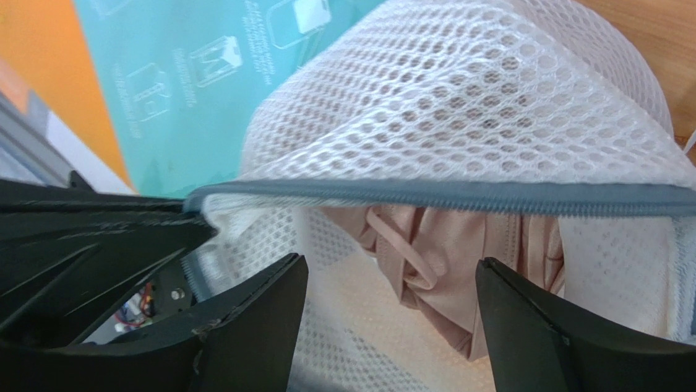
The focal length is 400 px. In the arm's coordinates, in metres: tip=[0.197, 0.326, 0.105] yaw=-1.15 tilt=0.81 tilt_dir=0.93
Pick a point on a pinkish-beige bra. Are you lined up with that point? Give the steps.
Pinkish-beige bra: pixel (446, 251)
Spot straight below the gripper: (444, 234)
Offset right in the picture ≈ 0.001 m
Offset up in the picture ≈ -0.009 m
Picture right, in the arm's axes = (cos(yaw), sin(yaw)) = (cos(-1.15), sin(-1.15)) = (0.408, -0.913)
Picture up, in the arm's axes = (-sin(yaw), cos(yaw)) = (0.913, 0.408)
Move = offset right * picture right + offset up * picture up = 0.001 * (0.408, -0.913) + (-0.009) * (0.913, 0.408) = (-0.008, -0.005) m
Goal = tip + move = (0.197, 0.326) + (-0.008, -0.005) = (0.189, 0.321) m
Length of the move = sqrt((-0.008)^2 + (-0.005)^2) = 0.009 m
Lined up (within 0.02 m)? 0.009 < 0.02, so yes
